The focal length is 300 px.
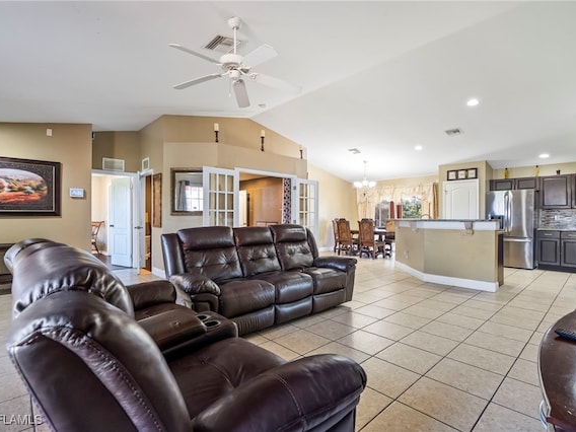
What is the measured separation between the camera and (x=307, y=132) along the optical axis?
6.72 meters

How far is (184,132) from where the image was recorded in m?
5.59

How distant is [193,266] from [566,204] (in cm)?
752

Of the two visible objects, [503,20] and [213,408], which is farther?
[503,20]

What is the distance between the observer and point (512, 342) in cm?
266

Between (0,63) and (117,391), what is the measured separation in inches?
157

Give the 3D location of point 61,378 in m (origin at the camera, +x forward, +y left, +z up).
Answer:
(0.59, 0.44, -0.31)

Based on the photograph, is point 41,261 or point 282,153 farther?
point 282,153

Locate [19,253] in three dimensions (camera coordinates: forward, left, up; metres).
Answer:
(1.32, 1.14, -0.16)

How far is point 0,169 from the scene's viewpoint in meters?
4.62

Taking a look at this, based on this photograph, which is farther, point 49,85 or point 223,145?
point 223,145

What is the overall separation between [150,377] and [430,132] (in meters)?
6.42

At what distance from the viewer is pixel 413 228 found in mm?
5520

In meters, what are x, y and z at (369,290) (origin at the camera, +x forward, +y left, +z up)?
(4.52, -1.24, -1.13)

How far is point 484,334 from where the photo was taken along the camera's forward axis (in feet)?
9.35

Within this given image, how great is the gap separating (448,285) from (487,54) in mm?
3305

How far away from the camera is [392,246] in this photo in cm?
874

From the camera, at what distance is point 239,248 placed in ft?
11.4

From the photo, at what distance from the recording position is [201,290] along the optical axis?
8.32 feet

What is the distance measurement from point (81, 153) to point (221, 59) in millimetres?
3861

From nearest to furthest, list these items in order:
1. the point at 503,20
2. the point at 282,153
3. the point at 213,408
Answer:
the point at 213,408 < the point at 503,20 < the point at 282,153

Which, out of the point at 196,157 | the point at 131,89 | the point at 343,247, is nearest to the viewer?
the point at 131,89

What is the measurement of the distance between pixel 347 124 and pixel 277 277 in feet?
13.4
